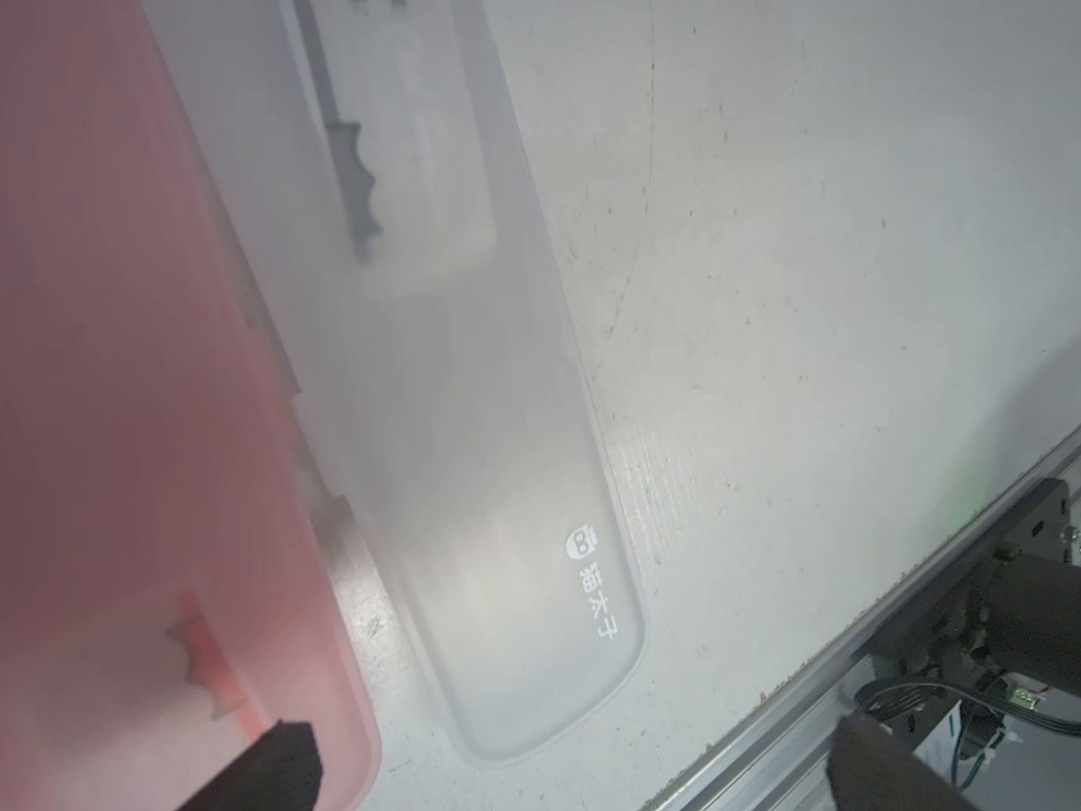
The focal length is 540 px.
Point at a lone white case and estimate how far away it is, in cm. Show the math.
Location: (463, 411)
Opposite edges: (284, 351), (551, 251)
Apparent size = sqrt((551 - 284)^2 + (351 - 251)^2) = 285 px
Physical size: about 8.6 cm
Distance = focal length * physical size / apparent size = 540 * 8.6 / 285 = 16.3 cm
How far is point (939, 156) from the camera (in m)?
0.278
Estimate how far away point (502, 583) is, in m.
0.179
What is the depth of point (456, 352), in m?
0.164
